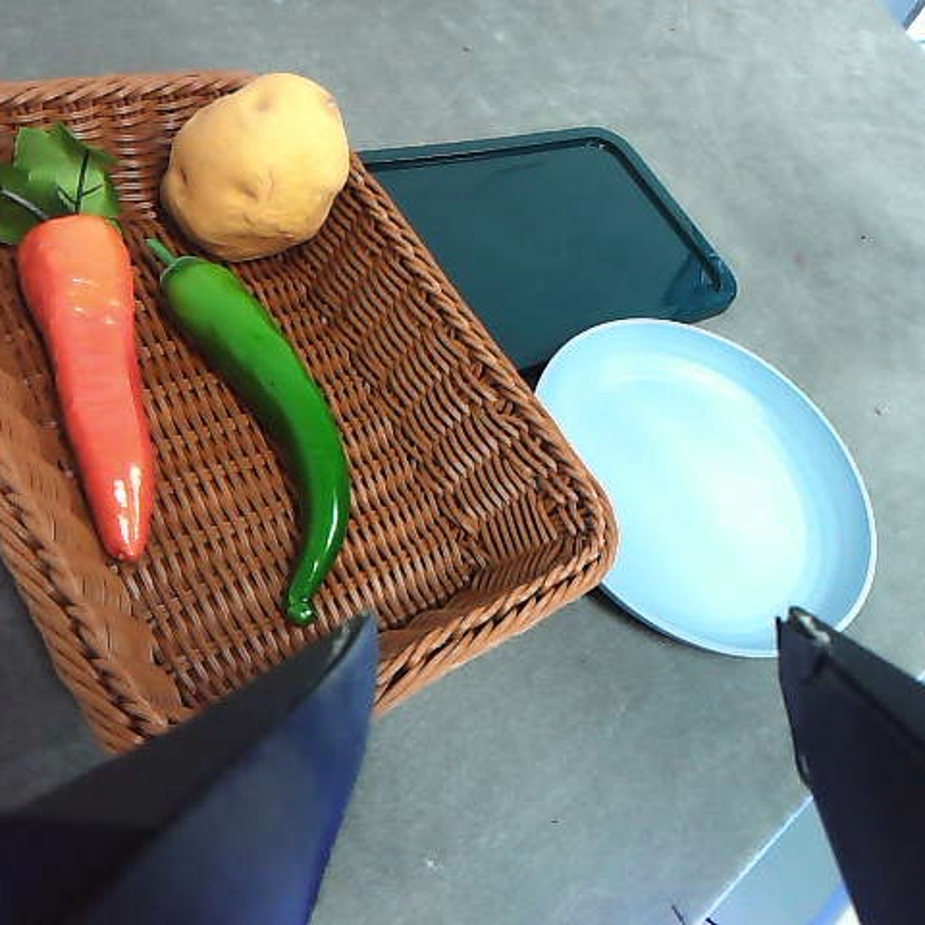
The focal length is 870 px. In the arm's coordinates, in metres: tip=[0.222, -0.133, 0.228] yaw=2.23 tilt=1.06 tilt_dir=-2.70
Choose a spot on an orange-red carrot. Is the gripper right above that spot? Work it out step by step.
Orange-red carrot: at (89, 376)
Going straight down, the gripper lands at: (348, 921)
Error right in the image ≈ -0.128 m
Error up in the image ≈ 0.165 m
Image right, in the arm's axes = (cos(yaw), sin(yaw)) = (cos(2.23), sin(2.23)) = (-0.612, 0.790)
Image up, in the arm's axes = (-sin(yaw), cos(yaw)) = (-0.790, -0.612)
Move = error right × image right + error up × image up = -0.128 × (-0.612, 0.790) + 0.165 × (-0.790, -0.612) = (-0.052, -0.202) m
New position = tip + move = (0.222, -0.133) + (-0.052, -0.202) = (0.170, -0.335) m
Distance to move = √((-0.052)² + (-0.202)²) = 0.209 m
Lined up (within 0.02 m)? 0.209 ≥ 0.02, so no
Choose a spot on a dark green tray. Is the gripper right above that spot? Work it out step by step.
Dark green tray: at (546, 230)
Going straight down, the gripper lands at: (348, 921)
Error right in the image ≈ 0.056 m
Error up in the image ≈ 0.376 m
Image right, in the arm's axes = (cos(yaw), sin(yaw)) = (cos(2.23), sin(2.23)) = (-0.612, 0.790)
Image up, in the arm's axes = (-sin(yaw), cos(yaw)) = (-0.790, -0.612)
Move = error right × image right + error up × image up = 0.056 × (-0.612, 0.790) + 0.376 × (-0.790, -0.612) = (-0.331, -0.186) m
New position = tip + move = (0.222, -0.133) + (-0.331, -0.186) = (-0.109, -0.319) m
Distance to move = √((-0.331)² + (-0.186)²) = 0.380 m
Lined up (within 0.02 m)? 0.380 ≥ 0.02, so no
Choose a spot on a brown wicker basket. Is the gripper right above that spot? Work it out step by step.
Brown wicker basket: at (471, 505)
Going straight down, the gripper lands at: (348, 921)
Error right in the image ≈ 0.024 m
Error up in the image ≈ 0.160 m
Image right, in the arm's axes = (cos(yaw), sin(yaw)) = (cos(2.23), sin(2.23)) = (-0.612, 0.790)
Image up, in the arm's axes = (-sin(yaw), cos(yaw)) = (-0.790, -0.612)
Move = error right × image right + error up × image up = 0.024 × (-0.612, 0.790) + 0.160 × (-0.790, -0.612) = (-0.141, -0.079) m
New position = tip + move = (0.222, -0.133) + (-0.141, -0.079) = (0.081, -0.212) m
Distance to move = √((-0.141)² + (-0.079)²) = 0.162 m
Lined up (within 0.02 m)? 0.162 ≥ 0.02, so no
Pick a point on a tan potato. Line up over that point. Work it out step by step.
Tan potato: at (255, 166)
Going straight down, the gripper lands at: (348, 921)
Error right in the image ≈ -0.092 m
Error up in the image ≈ 0.256 m
Image right, in the arm's axes = (cos(yaw), sin(yaw)) = (cos(2.23), sin(2.23)) = (-0.612, 0.790)
Image up, in the arm's axes = (-sin(yaw), cos(yaw)) = (-0.790, -0.612)
Move = error right × image right + error up × image up = -0.092 × (-0.612, 0.790) + 0.256 × (-0.790, -0.612) = (-0.146, -0.229) m
New position = tip + move = (0.222, -0.133) + (-0.146, -0.229) = (0.076, -0.362) m
Distance to move = √((-0.146)² + (-0.229)²) = 0.272 m
Already lined up (within 0.02 m)? 0.272 ≥ 0.02, so no
